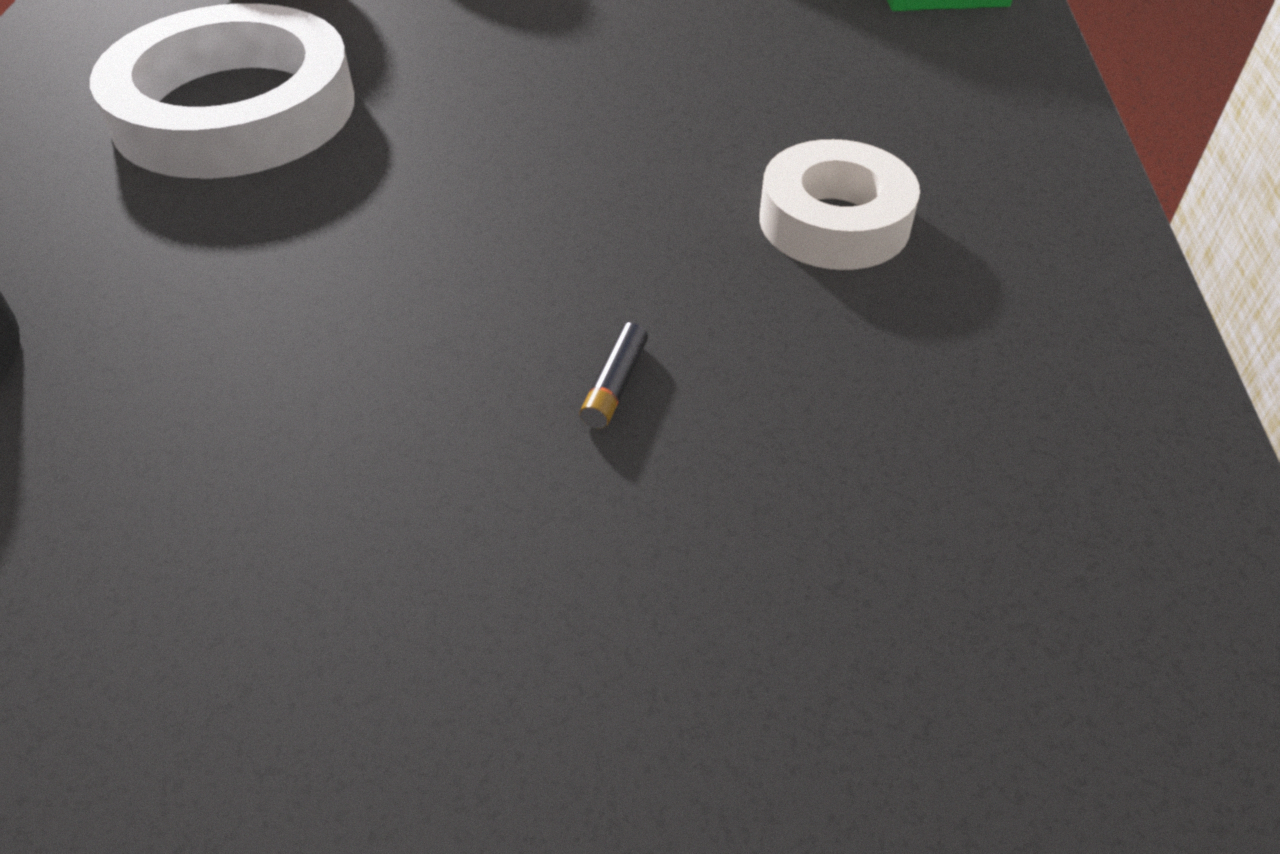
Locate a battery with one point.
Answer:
[614,376]

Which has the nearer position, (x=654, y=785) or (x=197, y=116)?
(x=654, y=785)

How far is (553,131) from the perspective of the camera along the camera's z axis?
18.81 inches

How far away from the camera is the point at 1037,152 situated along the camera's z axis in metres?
0.468

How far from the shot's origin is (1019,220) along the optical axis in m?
0.435

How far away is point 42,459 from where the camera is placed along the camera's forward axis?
34.6 cm

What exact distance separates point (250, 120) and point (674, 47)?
212mm

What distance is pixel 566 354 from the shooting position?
14.98 inches

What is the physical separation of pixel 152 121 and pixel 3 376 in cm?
13.4

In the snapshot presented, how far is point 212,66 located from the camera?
0.508m

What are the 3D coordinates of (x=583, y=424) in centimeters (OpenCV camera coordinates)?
(-1.9, -0.1, 35.8)

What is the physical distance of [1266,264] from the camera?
0.820 m

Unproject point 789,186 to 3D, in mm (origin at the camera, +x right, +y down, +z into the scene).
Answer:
(60, -96, 418)

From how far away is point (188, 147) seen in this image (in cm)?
44.1

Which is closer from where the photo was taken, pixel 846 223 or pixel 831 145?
pixel 846 223

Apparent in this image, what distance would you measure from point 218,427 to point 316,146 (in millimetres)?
167

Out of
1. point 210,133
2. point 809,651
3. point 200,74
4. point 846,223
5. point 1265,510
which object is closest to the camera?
point 809,651

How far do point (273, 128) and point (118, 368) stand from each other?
13.2 cm
